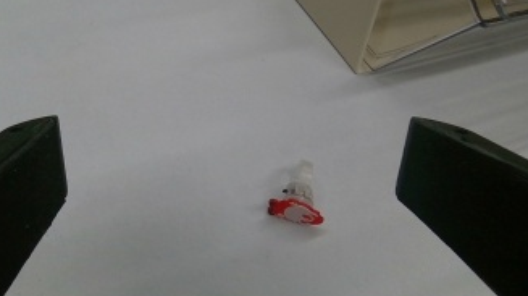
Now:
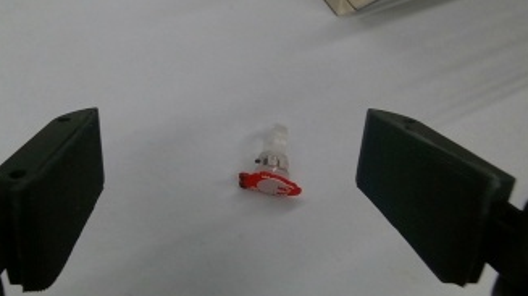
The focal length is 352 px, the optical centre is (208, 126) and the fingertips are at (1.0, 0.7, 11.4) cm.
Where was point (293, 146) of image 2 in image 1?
[316, 181]
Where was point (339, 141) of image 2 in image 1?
[359, 180]
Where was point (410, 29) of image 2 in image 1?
[421, 90]
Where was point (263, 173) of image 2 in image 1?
[291, 200]
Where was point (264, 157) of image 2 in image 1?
[291, 188]
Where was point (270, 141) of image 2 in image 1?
[296, 175]
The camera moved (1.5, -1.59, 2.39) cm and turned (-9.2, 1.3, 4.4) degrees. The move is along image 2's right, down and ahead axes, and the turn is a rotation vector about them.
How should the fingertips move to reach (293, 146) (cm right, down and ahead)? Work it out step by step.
Match in image 1: (316, 181)
Lens distortion: small
With the camera's turn undone = (316, 181) rotated by (9.2, -1.3, -4.4) degrees = (308, 116)
Shift in y = 116 − 146 = -30 px
Pixels from centre = 116 − 126 = -10 px
Depth = (focal length × move down − pixels from centre × move ahead) / shift = (352 × (-1.59) − (-10) × 2.39) / (-30) = (-559.68 − (-23.9)) / (-30) = -535.78 / (-30) = 17.9 cm
Right of the camera = (x − centre x) × depth / focal length = (293 − 208) × 17.9 / 352 = 4.3 cm
Down from the camera = (y − centre y) × depth / focal length = (146 − 126) × 17.9 / 352 = 1.0 cm
Offset = (right, down, depth) − fingertips = (4.3, 1.0, 17.9) − (1.0, 0.7, 11.4) = (3.3, 0.3, 6.5) cm
Is that point where the fingertips would close? no
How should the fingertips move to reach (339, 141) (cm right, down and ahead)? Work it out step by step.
Match in image 1: (359, 180)
Lens distortion: small
With the camera's turn undone = (359, 180) rotated by (9.2, -1.3, -4.4) degrees = (350, 112)
Shift in y = 112 − 141 = -29 px
Pixels from centre = 112 − 126 = -14 px
Depth = (focal length × move down − pixels from centre × move ahead) / shift = (352 × (-1.59) − (-14) × 2.39) / (-29) = (-559.68 − (-33.46)) / (-29) = -526.22 / (-29) = 18.1 cm
Right of the camera = (x − centre x) × depth / focal length = (339 − 208) × 18.1 / 352 = 6.7 cm
Down from the camera = (y − centre y) × depth / focal length = (141 − 126) × 18.1 / 352 = 0.8 cm
Offset = (right, down, depth) − fingertips = (6.7, 0.8, 18.1) − (1.0, 0.7, 11.4) = (5.7, 0.1, 6.7) cm
Is that point where the fingertips would close? no
